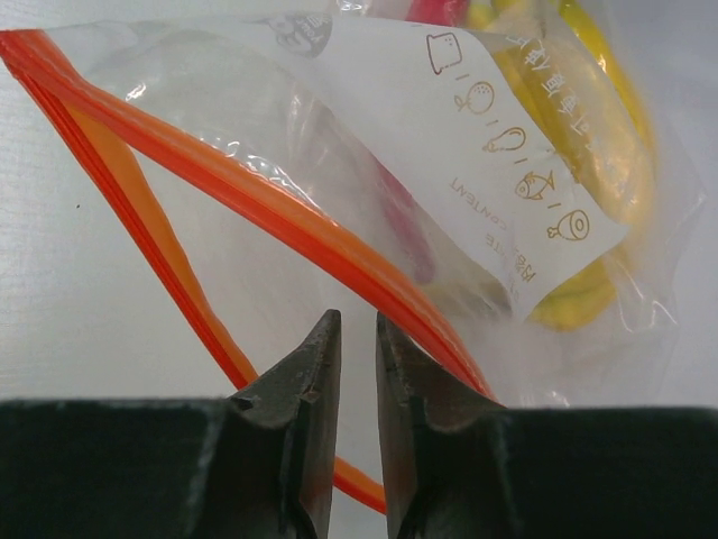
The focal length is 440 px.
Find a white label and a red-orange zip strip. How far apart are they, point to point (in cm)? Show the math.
White label: pixel (417, 90), depth: about 11.9 cm
Red-orange zip strip: pixel (348, 257), depth: about 10.5 cm
Offset in the image plane: about 5.0 cm
Depth offset = 11.9 - 10.5 = 1.4 cm
Straight-line distance = sqrt(offset in the image plane^2 + depth offset^2) = sqrt(5.0^2 + 1.4^2) = 5.2 cm
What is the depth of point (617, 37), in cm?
29.4
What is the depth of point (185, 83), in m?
0.188
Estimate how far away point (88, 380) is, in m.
0.173
